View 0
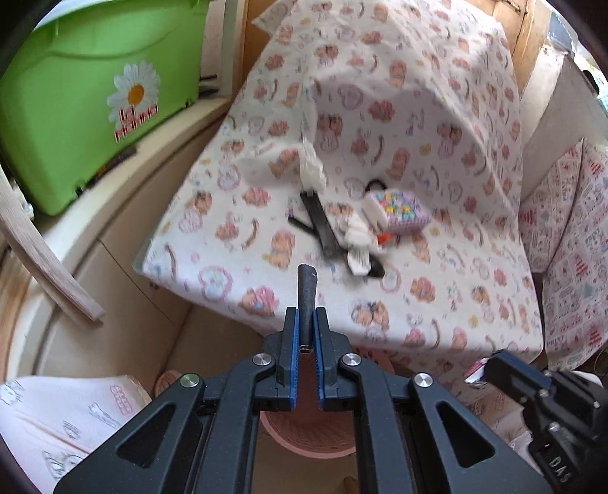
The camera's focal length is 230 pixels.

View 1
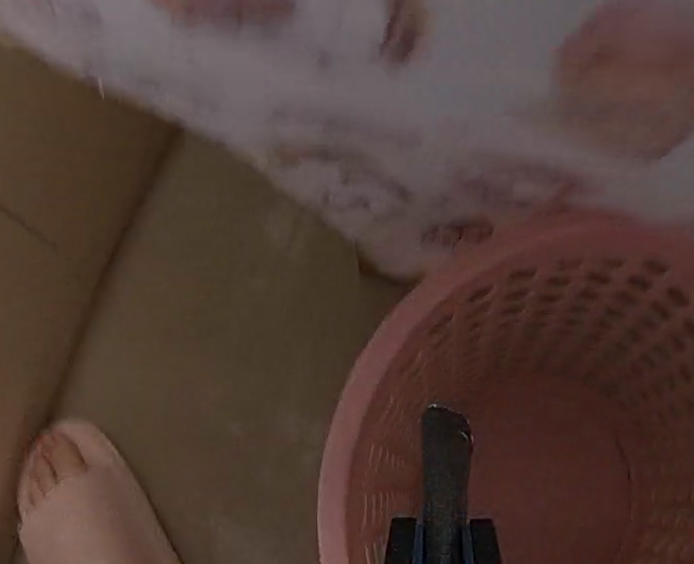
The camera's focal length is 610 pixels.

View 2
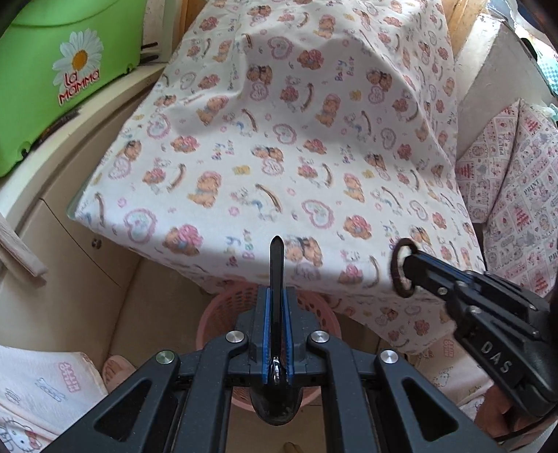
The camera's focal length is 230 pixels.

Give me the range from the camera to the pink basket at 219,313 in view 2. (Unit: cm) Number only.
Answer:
36.7
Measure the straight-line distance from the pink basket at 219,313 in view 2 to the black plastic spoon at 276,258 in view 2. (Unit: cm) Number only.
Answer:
29.2
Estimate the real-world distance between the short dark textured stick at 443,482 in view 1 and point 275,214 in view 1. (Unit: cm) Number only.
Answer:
37.7
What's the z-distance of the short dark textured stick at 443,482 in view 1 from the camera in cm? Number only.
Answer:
11.7
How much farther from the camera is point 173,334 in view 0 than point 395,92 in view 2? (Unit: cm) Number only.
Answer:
25.0
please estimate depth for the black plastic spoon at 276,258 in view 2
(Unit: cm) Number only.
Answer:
13.0
